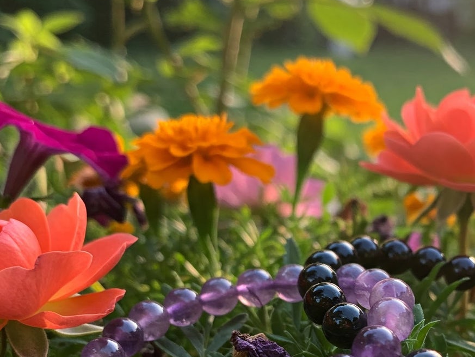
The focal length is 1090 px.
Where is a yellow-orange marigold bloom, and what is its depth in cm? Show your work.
Location: (318, 90)
Edge pixels: (253, 83), (381, 104)
Apparent span = √((381 - 253)² + (104 - 83)²) = 130 px
Actual span ≈ 3.3 cm
Distance = focal length · actual span / apparent span = 1090 · 3.3 / 130 = 27.7 cm
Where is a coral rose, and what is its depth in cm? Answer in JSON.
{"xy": [474, 145], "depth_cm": 23.3}
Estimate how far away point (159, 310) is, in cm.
20.8
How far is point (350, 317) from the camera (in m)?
0.185
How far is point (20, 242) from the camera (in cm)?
18.7
